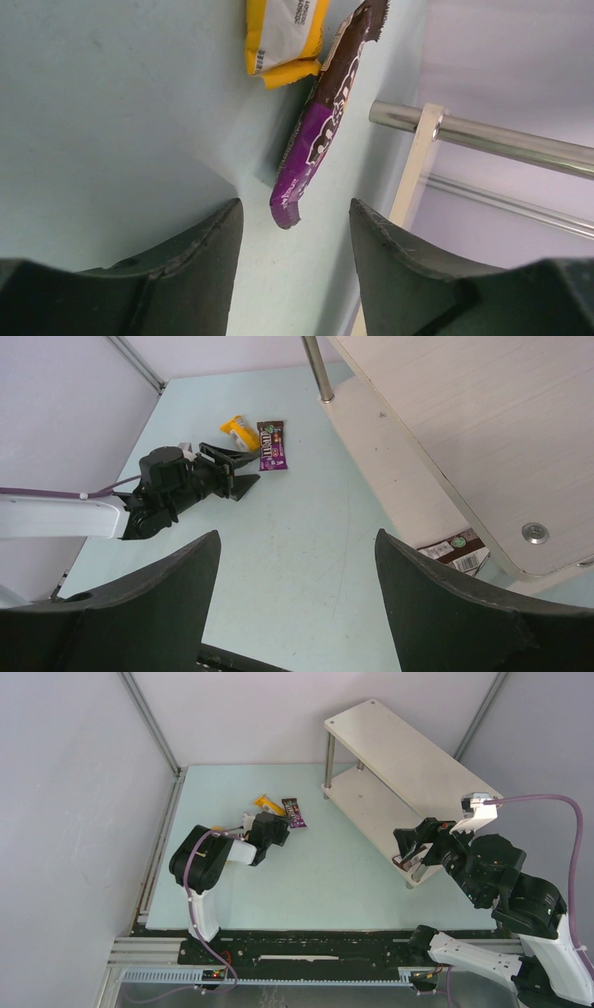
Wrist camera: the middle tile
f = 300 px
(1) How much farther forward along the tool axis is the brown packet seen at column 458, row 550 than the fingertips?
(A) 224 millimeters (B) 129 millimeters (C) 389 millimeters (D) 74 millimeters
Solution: (B) 129 millimeters
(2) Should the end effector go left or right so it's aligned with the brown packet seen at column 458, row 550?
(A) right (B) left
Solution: (A) right
